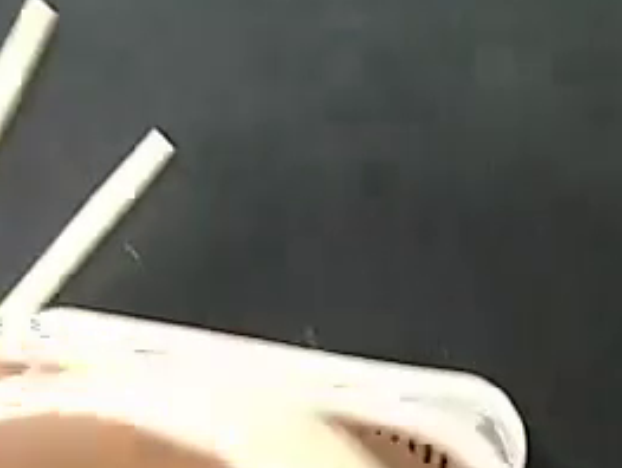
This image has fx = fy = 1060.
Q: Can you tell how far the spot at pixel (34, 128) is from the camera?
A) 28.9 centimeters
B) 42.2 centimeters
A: A)
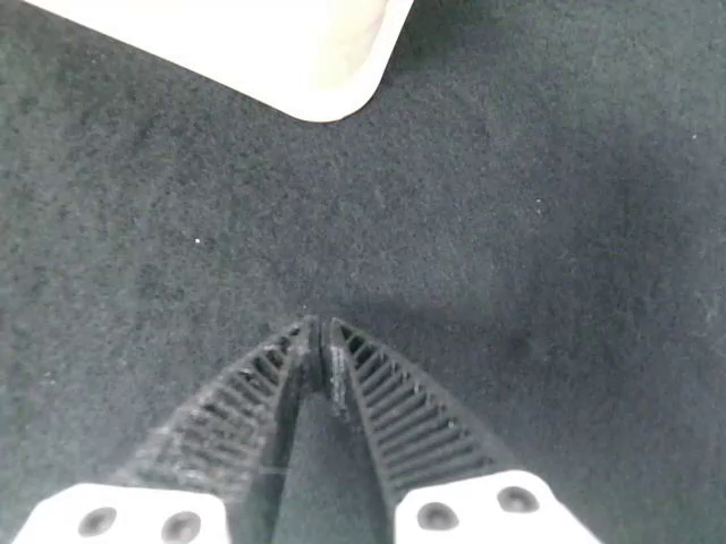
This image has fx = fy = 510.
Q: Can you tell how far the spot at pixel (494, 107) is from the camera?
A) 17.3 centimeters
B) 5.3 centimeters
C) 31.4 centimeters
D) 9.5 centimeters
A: A)
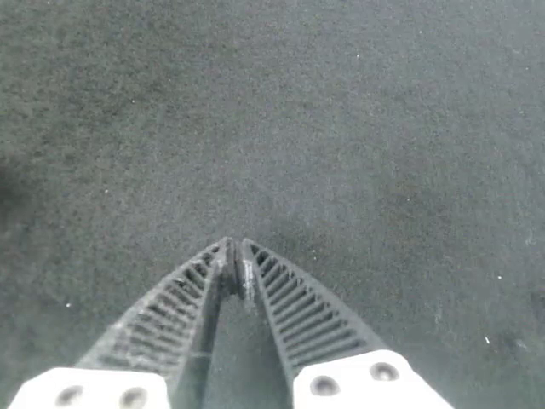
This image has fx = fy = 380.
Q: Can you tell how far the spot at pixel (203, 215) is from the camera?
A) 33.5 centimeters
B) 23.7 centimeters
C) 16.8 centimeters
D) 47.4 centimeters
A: C)
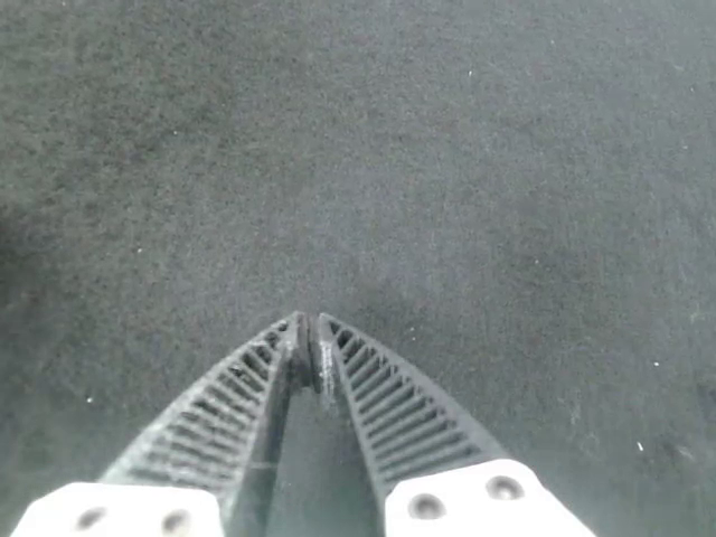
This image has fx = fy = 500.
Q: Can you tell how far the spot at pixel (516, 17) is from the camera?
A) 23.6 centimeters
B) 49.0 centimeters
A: A)
